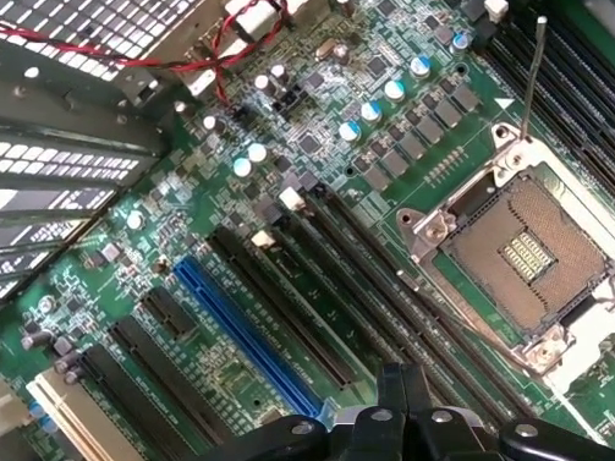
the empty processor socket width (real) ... 0.059 metres
